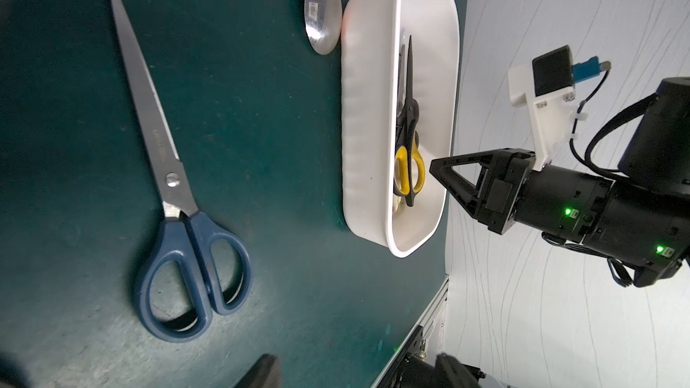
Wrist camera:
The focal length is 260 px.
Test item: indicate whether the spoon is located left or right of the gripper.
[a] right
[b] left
b
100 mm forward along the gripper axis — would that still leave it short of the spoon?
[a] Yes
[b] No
a
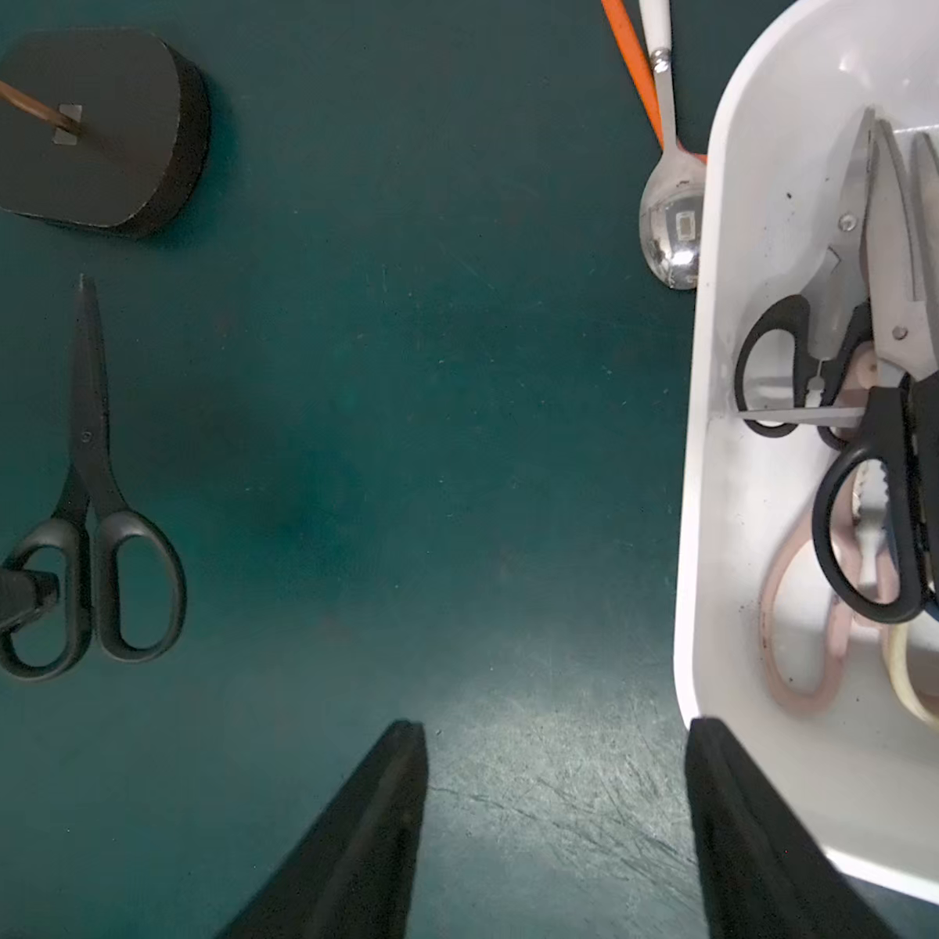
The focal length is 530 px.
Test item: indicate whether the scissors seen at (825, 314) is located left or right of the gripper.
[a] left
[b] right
b
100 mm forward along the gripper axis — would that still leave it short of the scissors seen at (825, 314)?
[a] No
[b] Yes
b
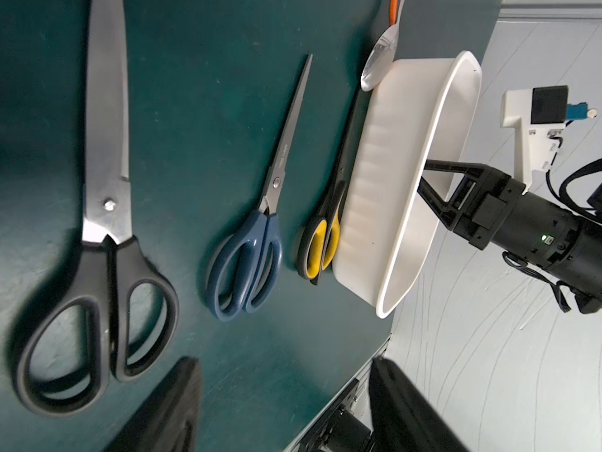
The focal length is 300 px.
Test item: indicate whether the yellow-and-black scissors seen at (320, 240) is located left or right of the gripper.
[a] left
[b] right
b
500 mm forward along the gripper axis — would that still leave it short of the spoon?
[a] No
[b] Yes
a
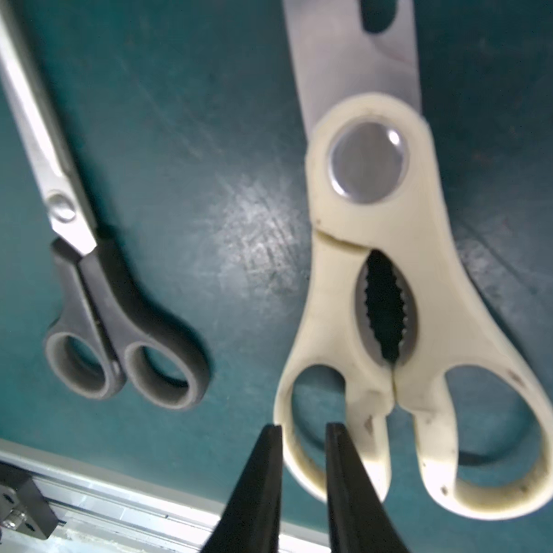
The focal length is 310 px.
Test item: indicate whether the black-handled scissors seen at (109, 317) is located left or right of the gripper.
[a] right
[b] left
b
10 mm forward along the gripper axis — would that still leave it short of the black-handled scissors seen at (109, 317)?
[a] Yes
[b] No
a
